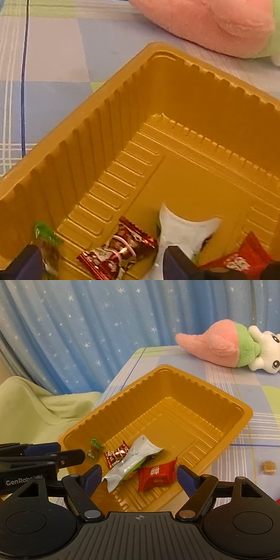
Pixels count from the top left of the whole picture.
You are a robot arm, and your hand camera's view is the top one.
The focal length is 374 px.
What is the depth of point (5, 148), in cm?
32.4
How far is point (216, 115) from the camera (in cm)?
34.9
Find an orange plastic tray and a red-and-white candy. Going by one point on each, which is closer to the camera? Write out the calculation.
Orange plastic tray: at (218, 87), depth ≈ 33.6 cm
Red-and-white candy: at (117, 254), depth ≈ 25.0 cm
Comparison: 25.0 < 33.6
Closer: red-and-white candy
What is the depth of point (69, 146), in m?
0.26
